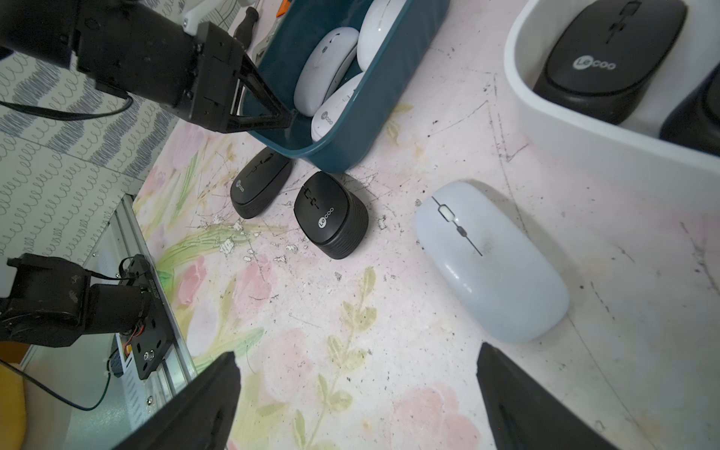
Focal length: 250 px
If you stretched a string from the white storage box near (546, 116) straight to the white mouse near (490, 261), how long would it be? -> 8.2 centimetres.
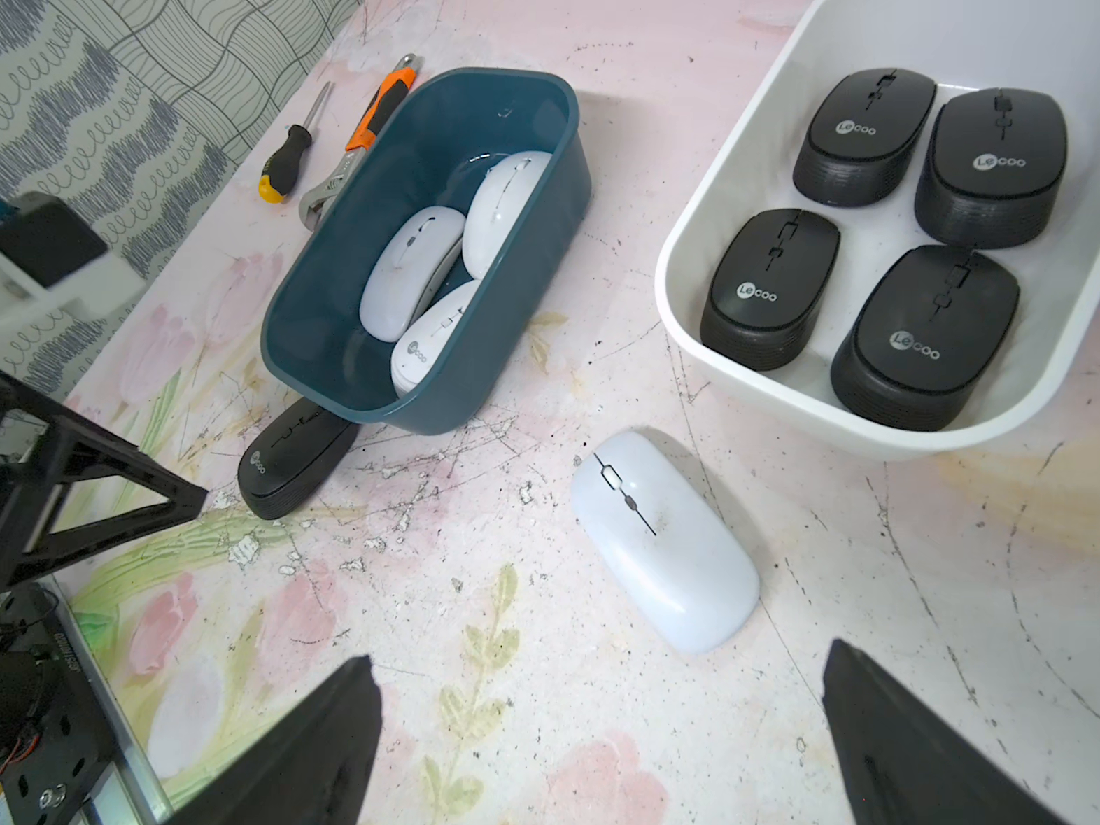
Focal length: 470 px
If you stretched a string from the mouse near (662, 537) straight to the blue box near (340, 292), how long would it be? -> 29.2 centimetres.
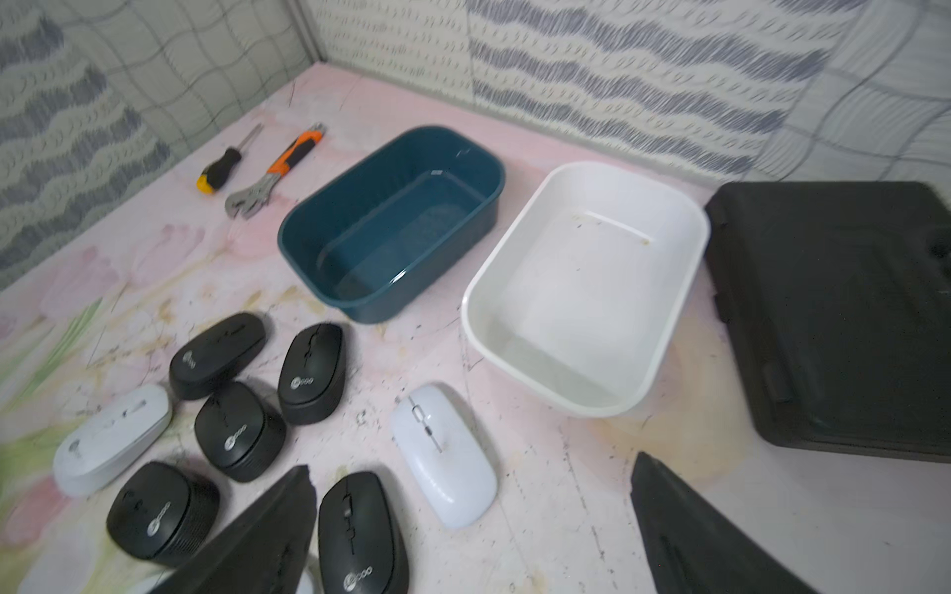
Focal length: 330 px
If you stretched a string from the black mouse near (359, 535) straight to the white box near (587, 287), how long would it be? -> 29.4 centimetres.
